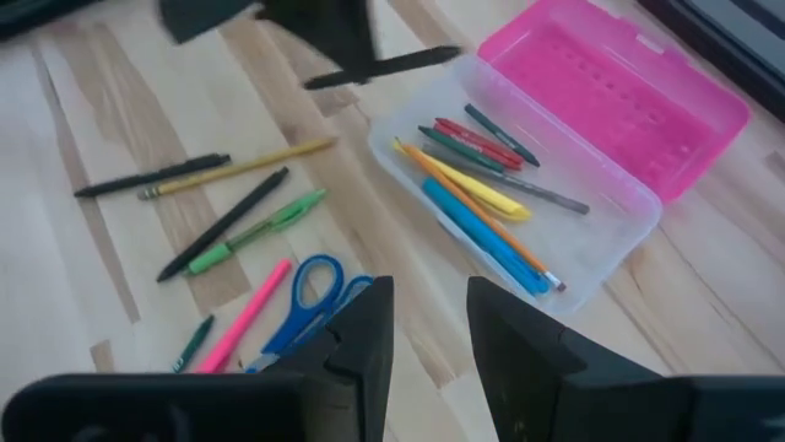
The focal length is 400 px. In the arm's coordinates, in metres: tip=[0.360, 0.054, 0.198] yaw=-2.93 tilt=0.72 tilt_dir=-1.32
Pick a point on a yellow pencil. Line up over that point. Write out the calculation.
Yellow pencil: pixel (236, 170)
Where the gripper would land: (418, 343)
Error right in the picture ≈ -0.165 m
Error up in the picture ≈ 0.155 m
Picture right, in the arm's axes = (cos(yaw), sin(yaw)) = (cos(-2.93), sin(-2.93)) = (-0.978, -0.210)
Picture up, in the arm's axes = (-sin(yaw), cos(yaw)) = (0.210, -0.978)
Move = error right * picture right + error up * picture up = -0.165 * (-0.978, -0.210) + 0.155 * (0.210, -0.978) = (0.194, -0.117) m
Target = tip + move = (0.360, 0.054) + (0.194, -0.117) = (0.554, -0.063) m
Length of the move = sqrt(0.194^2 + (-0.117)^2) = 0.227 m
Lined up before moving (within 0.02 m)? 0.227 >= 0.02, so no
